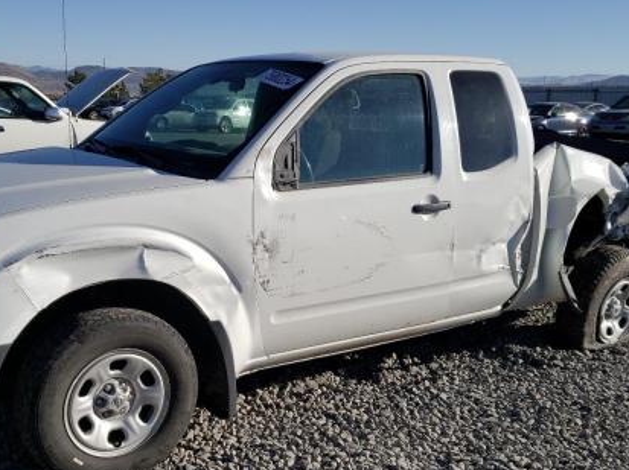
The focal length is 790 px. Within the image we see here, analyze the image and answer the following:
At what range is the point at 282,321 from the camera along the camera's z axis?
3.73 m

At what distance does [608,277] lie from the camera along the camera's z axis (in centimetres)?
526

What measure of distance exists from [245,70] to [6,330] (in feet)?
6.62

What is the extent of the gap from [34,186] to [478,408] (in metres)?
2.62

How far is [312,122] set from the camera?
381 cm

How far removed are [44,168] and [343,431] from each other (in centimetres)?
196

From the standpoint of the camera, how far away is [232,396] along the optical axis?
3526 millimetres

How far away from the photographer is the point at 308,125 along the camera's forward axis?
3787 millimetres

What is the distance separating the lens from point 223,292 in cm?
349

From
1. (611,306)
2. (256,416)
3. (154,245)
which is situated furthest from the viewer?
(611,306)

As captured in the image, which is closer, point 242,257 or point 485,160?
point 242,257

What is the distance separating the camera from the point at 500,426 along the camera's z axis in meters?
4.16

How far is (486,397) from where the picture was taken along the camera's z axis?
4530mm

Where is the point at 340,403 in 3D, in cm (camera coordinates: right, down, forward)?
(14, 93, 432)

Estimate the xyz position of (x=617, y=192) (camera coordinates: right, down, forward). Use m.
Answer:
(2.03, -0.28, 5.45)

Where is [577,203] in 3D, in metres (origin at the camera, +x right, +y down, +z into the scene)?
(1.63, -0.19, 5.02)

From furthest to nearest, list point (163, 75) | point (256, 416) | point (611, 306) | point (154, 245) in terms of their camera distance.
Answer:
point (163, 75) > point (611, 306) > point (256, 416) > point (154, 245)

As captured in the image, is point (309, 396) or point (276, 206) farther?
point (309, 396)

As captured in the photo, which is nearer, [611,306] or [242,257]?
[242,257]

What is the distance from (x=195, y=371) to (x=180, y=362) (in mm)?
108

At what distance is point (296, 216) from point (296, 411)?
3.81 feet

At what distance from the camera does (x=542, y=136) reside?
5981mm

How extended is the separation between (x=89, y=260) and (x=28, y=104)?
7.83m
